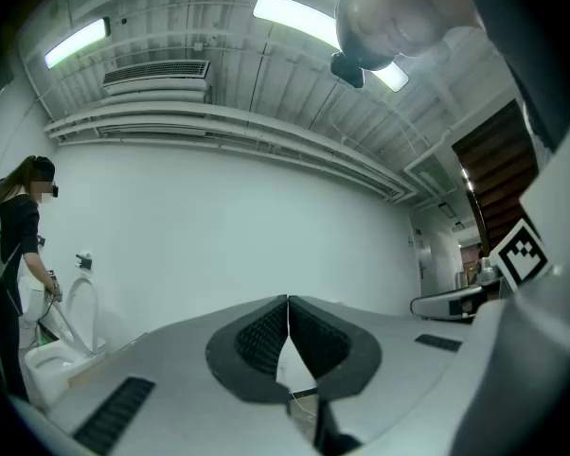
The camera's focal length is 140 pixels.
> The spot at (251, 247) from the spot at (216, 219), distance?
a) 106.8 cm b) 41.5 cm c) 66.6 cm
b) 41.5 cm
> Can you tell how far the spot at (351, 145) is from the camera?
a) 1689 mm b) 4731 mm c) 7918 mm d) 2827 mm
a) 1689 mm
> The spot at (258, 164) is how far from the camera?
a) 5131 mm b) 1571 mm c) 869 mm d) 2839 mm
b) 1571 mm
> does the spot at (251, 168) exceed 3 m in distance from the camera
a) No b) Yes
a) No
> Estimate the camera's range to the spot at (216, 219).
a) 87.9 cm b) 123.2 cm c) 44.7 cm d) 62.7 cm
b) 123.2 cm
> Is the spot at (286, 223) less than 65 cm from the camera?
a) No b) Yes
a) No
